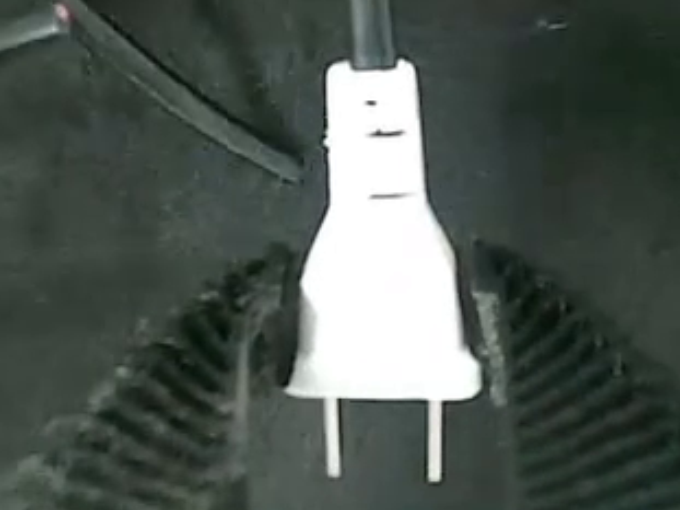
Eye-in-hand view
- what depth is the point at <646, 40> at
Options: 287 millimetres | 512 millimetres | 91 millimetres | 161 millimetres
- 161 millimetres
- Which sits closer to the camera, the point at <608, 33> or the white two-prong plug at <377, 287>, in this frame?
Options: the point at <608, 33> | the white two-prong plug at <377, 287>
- the white two-prong plug at <377, 287>
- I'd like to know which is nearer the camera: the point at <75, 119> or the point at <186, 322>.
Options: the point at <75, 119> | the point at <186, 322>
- the point at <186, 322>
